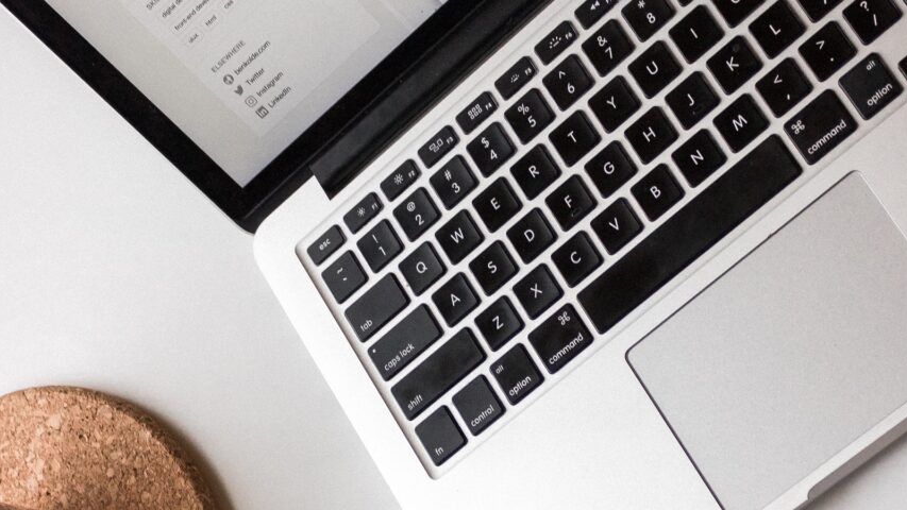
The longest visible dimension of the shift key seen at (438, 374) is 38 mm.
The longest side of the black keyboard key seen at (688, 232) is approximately 95 mm.
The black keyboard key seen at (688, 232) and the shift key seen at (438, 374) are 106 mm apart.
